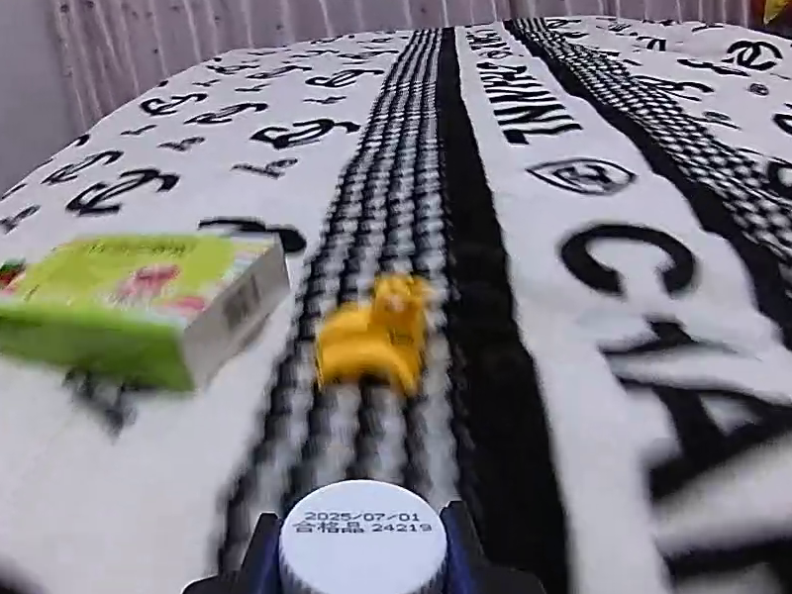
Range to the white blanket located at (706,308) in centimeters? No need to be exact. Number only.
24
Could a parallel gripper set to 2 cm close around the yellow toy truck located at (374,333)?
no
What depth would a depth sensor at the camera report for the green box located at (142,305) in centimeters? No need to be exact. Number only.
24
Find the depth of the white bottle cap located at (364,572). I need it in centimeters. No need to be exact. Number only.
10
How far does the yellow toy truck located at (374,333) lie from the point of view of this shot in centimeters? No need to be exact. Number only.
22
